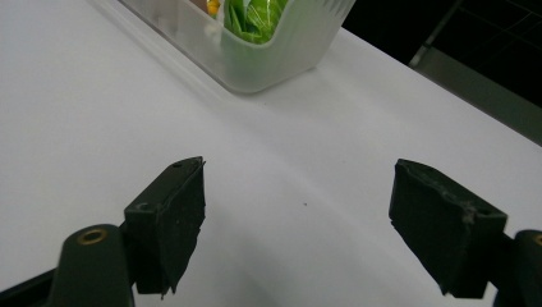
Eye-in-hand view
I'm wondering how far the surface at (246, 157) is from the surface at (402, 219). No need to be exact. Roughly 0.12 m.
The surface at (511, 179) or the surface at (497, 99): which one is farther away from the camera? The surface at (497, 99).
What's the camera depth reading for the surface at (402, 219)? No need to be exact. Roughly 0.09 m.
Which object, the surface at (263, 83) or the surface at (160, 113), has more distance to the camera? The surface at (263, 83).
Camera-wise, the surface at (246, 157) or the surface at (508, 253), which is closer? The surface at (508, 253).
